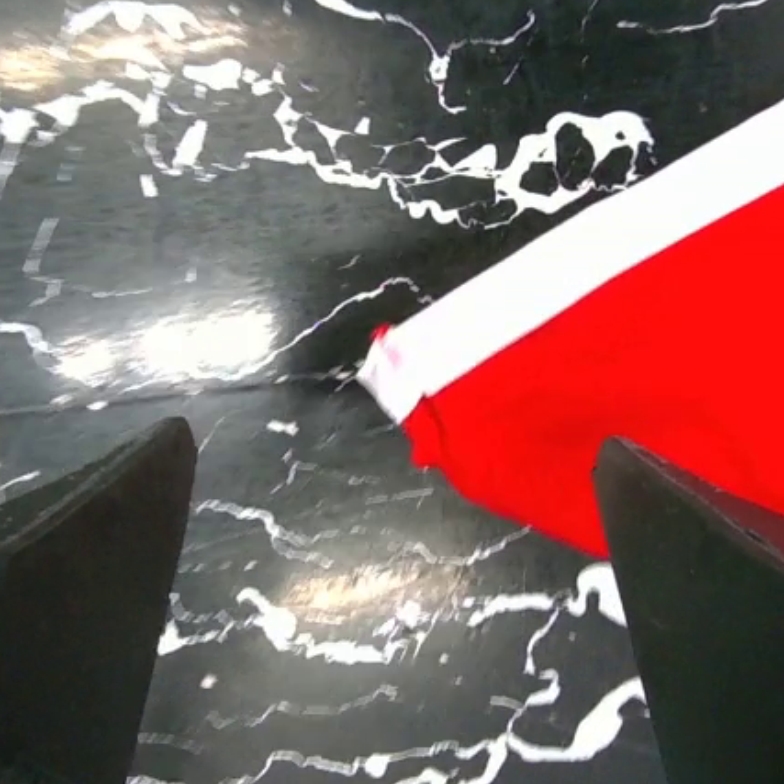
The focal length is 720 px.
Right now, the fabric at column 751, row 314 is 11.3 centimetres from the gripper tips.
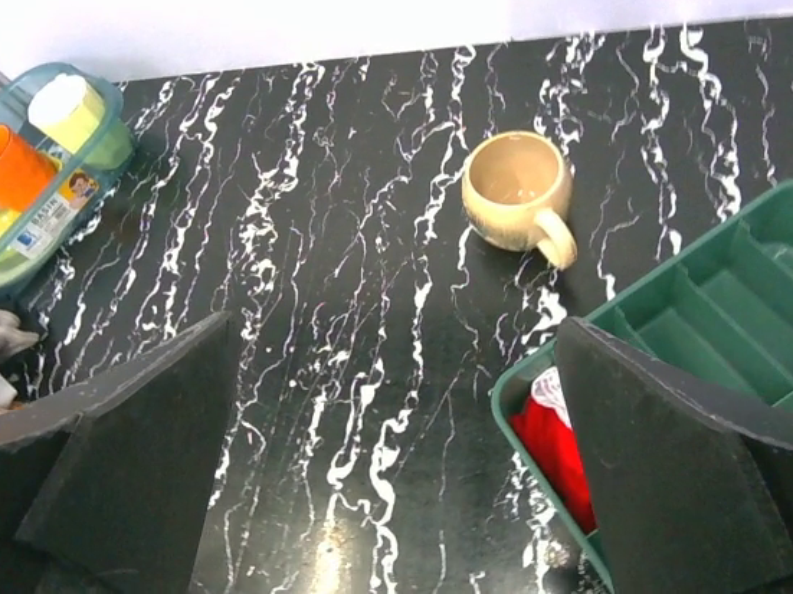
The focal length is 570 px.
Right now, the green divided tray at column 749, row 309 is 41.9 centimetres from the gripper tips.
